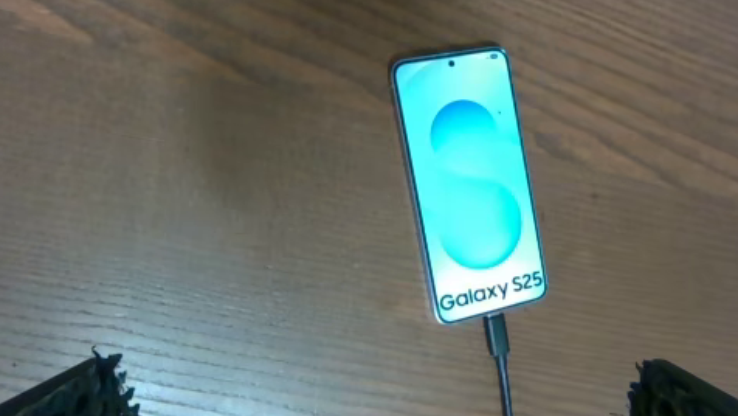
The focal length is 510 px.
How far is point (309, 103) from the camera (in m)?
0.26
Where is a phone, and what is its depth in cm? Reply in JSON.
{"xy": [453, 87], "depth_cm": 27.4}
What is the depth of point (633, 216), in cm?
31.5
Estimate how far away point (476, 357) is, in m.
0.29
